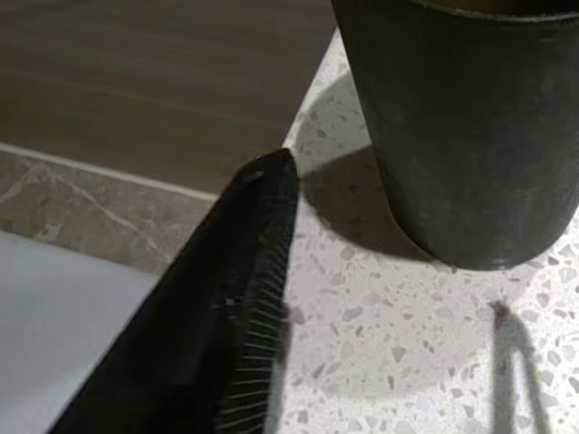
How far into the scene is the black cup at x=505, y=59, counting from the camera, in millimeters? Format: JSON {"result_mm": 114}
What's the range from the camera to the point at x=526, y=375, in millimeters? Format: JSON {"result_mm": 189}
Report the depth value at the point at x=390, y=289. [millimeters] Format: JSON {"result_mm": 210}
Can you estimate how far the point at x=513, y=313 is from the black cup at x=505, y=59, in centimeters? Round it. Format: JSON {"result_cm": 10}
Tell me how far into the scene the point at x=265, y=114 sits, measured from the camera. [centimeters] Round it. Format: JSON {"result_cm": 44}
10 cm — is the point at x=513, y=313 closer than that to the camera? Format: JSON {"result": false}
